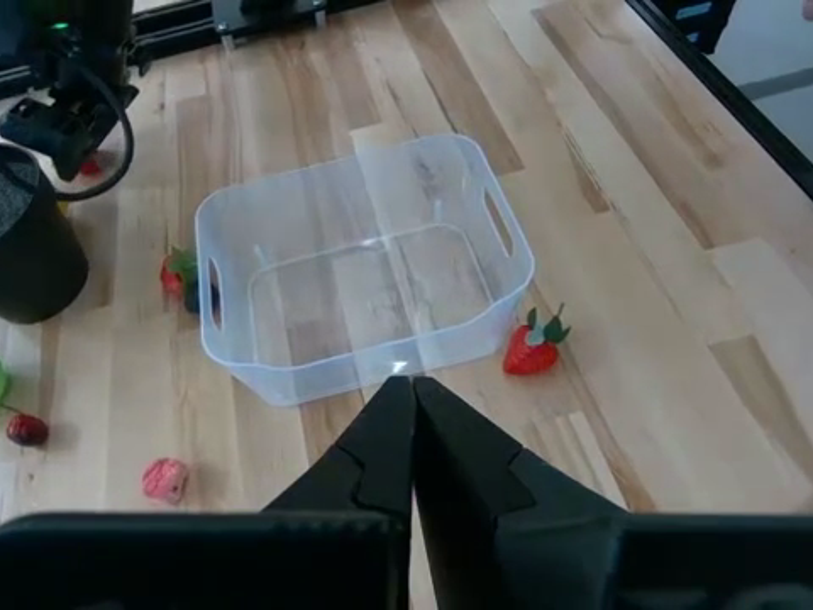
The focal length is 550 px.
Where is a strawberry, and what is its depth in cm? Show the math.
Pixel: (532, 344)
Opposite edges: (515, 331), (556, 348)
Span in the image = √((556 − 515)² + (348 − 331)²) = 44 px
Physical span ≈ 2.7 cm
Distance from the camera = focal length × physical span ÷ span in the image = 550 × 2.7 ÷ 44 = 33.8 cm
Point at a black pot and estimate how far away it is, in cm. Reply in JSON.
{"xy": [21, 278], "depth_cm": 38.4}
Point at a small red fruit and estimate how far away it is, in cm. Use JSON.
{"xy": [29, 431], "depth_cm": 36.3}
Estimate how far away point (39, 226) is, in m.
0.378
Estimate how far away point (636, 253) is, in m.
0.393
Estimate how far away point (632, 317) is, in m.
0.366
